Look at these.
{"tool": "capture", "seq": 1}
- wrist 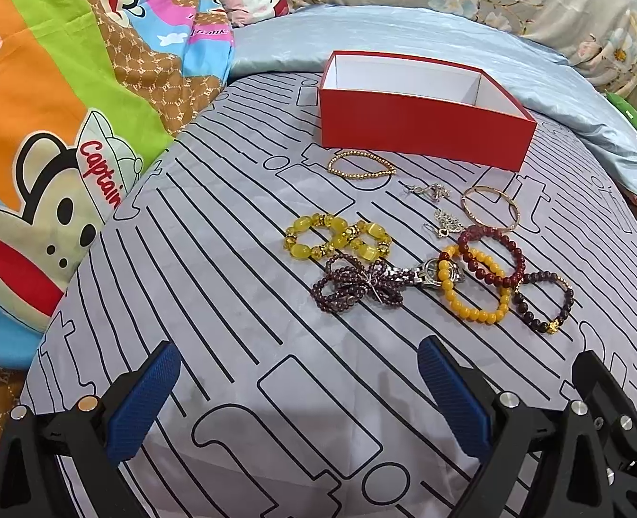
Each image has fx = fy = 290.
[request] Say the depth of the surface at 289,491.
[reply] ~0.116 m
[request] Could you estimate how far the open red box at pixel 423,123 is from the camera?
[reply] ~0.246 m
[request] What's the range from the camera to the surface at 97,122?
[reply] ~0.214 m
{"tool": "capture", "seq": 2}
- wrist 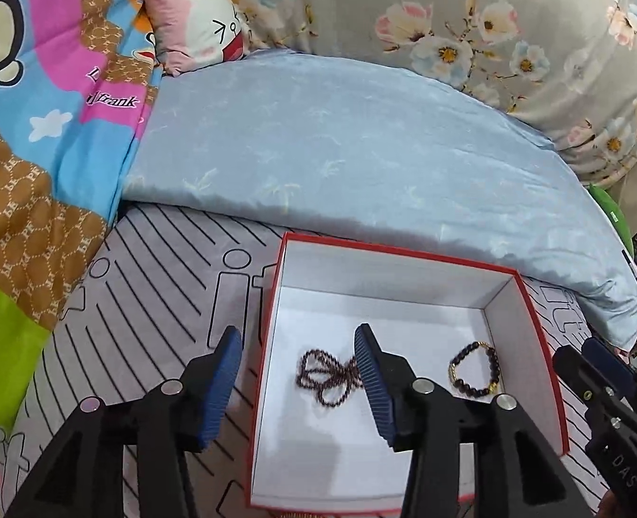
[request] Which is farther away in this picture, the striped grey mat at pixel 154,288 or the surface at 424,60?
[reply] the surface at 424,60
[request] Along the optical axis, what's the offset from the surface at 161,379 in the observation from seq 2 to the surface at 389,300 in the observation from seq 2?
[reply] ~0.091 m
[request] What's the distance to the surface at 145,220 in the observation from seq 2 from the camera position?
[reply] ~0.280 m
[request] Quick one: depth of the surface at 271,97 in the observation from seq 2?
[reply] ~0.489 m
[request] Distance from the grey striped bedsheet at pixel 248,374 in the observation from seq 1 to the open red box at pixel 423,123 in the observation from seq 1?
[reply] ~0.258 m
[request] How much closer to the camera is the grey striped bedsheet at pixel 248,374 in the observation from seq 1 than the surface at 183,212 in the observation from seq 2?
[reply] 0.137 m
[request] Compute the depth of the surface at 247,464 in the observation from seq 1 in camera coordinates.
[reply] ~0.126 m
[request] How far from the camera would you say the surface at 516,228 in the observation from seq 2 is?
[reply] ~0.351 m
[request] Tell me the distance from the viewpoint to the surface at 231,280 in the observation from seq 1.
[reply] ~0.198 m
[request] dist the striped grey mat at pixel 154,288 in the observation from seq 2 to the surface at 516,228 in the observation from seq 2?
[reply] ~0.454 m
